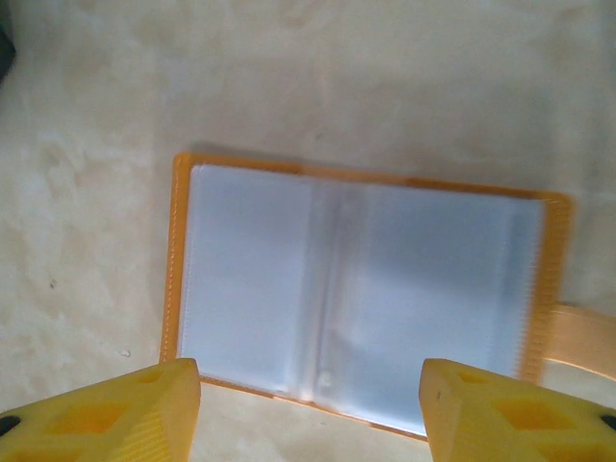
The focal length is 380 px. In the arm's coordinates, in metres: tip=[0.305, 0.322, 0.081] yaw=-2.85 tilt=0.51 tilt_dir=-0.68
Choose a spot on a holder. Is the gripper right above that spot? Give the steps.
Holder: pixel (356, 298)
Going straight down, the gripper lands at: (355, 317)
Offset right in the picture: about 0.000 m
Offset up in the picture: about 0.008 m
Picture right, in the arm's axes = (cos(yaw), sin(yaw)) = (cos(-2.85), sin(-2.85)) = (-0.958, -0.287)
Picture up, in the arm's axes = (-sin(yaw), cos(yaw)) = (0.287, -0.958)
Move = offset right * picture right + offset up * picture up = 0.000 * (-0.958, -0.287) + 0.008 * (0.287, -0.958) = (0.002, -0.008) m
Goal = tip + move = (0.305, 0.322) + (0.002, -0.008) = (0.307, 0.314) m
Length of the move = sqrt(0.002^2 + (-0.008)^2) = 0.008 m
Lined up (within 0.02 m)? 0.008 < 0.02, so yes
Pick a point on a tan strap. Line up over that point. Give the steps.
Tan strap: pixel (582, 342)
Going straight down, the gripper lands at: (355, 317)
Offset right in the picture: about 0.081 m
Offset up in the picture: about -0.005 m
Picture right, in the arm's axes = (cos(yaw), sin(yaw)) = (cos(-2.85), sin(-2.85)) = (-0.958, -0.287)
Picture up, in the arm's axes = (-sin(yaw), cos(yaw)) = (0.287, -0.958)
Move = offset right * picture right + offset up * picture up = 0.081 * (-0.958, -0.287) + (-0.005) * (0.287, -0.958) = (-0.079, -0.018) m
Goal = tip + move = (0.305, 0.322) + (-0.079, -0.018) = (0.226, 0.304) m
Length of the move = sqrt((-0.079)^2 + (-0.018)^2) = 0.081 m
Lined up to begin with (within 0.02 m)? 0.081 >= 0.02, so no
